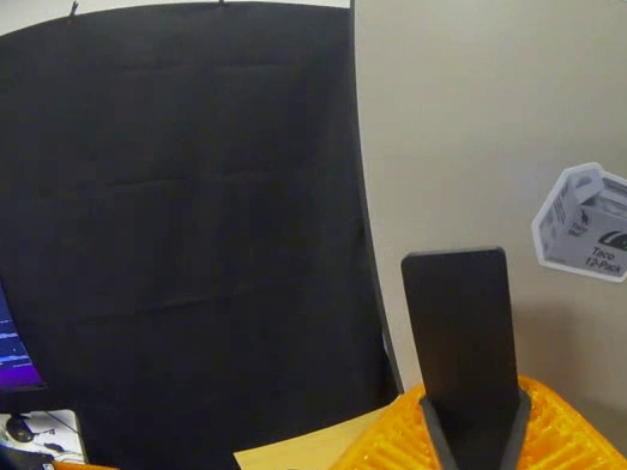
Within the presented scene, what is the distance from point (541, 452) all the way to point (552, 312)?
0.072 meters

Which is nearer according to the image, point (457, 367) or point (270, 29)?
point (457, 367)

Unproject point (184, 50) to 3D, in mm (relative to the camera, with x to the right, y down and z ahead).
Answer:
(-329, -421, 737)

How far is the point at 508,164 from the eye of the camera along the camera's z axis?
130mm

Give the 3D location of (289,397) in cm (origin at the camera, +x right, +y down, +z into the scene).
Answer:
(-8.7, 40.5, 82.1)

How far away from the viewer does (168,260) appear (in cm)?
77.6

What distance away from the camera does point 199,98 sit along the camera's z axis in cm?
75.4

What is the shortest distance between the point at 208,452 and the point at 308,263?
0.621 metres

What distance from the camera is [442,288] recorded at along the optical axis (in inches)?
4.13

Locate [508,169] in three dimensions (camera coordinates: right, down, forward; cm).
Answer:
(7.2, -2.8, 13.0)

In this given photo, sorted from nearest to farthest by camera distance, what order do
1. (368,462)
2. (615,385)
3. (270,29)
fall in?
1. (368,462)
2. (615,385)
3. (270,29)

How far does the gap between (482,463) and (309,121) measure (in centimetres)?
75.7

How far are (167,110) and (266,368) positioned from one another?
2.066ft

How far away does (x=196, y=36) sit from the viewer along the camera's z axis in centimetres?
73.4

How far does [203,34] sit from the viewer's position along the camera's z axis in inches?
28.91

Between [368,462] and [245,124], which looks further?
[245,124]

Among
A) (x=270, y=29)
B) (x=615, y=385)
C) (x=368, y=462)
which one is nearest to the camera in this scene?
(x=368, y=462)

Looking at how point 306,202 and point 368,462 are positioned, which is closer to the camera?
point 368,462

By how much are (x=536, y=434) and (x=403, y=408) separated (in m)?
0.043

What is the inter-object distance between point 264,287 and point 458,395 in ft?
2.320

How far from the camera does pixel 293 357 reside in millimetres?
814

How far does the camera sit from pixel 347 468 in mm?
85

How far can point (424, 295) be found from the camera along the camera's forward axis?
0.107m
